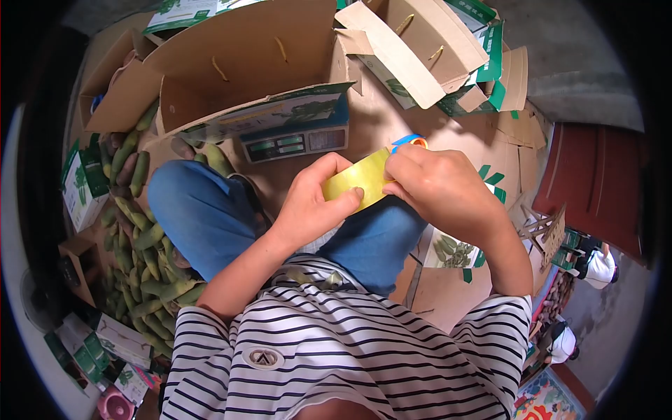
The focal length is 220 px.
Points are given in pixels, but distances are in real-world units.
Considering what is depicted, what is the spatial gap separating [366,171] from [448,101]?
0.657m

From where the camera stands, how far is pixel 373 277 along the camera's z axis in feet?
1.298

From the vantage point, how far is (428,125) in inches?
27.74

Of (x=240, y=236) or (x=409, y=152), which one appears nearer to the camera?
(x=409, y=152)

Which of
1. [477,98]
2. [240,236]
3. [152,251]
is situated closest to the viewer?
[240,236]

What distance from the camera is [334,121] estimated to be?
0.589 metres

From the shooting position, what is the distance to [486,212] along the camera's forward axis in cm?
14.6

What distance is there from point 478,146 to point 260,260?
38.13 inches

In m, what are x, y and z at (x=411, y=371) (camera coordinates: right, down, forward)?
(0.087, 0.162, 0.168)

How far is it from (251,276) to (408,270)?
0.787 metres

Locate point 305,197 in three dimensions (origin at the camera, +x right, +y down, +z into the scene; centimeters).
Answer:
(-2.1, -1.8, 21.2)

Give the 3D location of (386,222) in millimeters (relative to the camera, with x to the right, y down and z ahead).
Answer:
(91, 11, 327)

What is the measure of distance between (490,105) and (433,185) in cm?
60.9

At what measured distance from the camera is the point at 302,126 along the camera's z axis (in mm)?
583

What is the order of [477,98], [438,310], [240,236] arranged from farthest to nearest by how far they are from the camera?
[438,310], [477,98], [240,236]

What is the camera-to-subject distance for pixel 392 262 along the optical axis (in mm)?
368

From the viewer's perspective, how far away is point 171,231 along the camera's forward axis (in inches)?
11.72

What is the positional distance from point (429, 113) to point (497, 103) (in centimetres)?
29.1

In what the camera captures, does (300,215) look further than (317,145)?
No

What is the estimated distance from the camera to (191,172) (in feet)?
1.056

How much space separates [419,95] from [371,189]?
0.380 meters

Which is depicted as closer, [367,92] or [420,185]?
[420,185]

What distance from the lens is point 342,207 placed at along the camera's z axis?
0.203 meters
